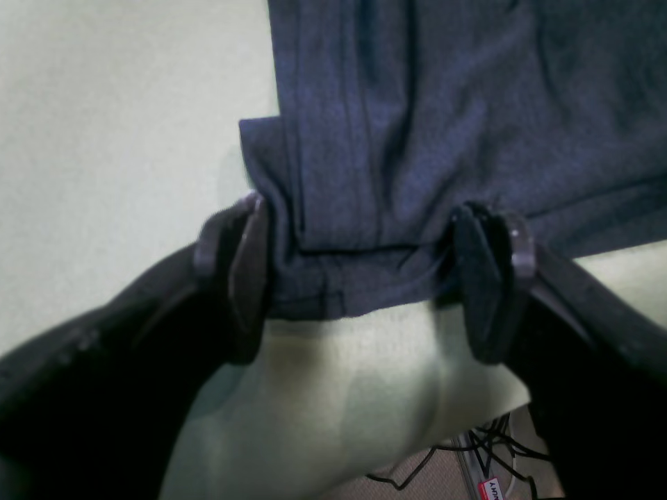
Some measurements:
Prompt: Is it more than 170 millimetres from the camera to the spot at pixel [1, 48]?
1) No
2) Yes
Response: 1

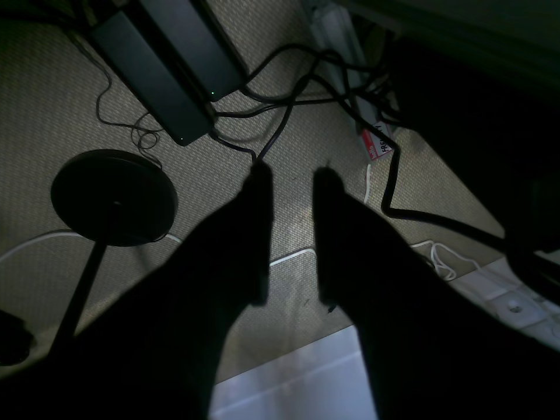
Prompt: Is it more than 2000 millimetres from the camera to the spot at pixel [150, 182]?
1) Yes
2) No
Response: 2

